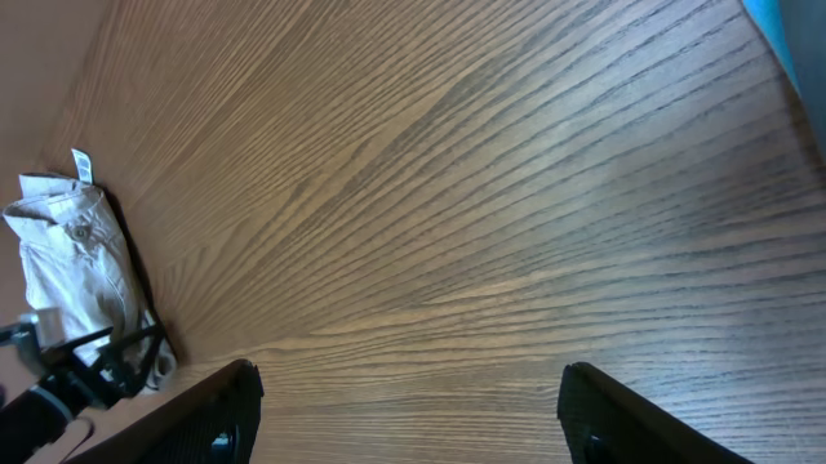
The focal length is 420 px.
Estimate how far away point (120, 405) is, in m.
0.751
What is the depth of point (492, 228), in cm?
25.3
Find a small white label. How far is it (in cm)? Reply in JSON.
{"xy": [81, 159], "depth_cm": 54.4}
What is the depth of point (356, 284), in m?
0.330
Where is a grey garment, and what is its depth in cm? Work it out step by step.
Position in the image: (81, 282)
Edges: (42, 174), (97, 330)
Span in pixels = √((97 − 42)² + (330 − 174)²) = 165 px
Real span ≈ 20.8 cm
Depth = focal length × real span ÷ span in pixels = 420 × 20.8 ÷ 165 = 52.9 cm
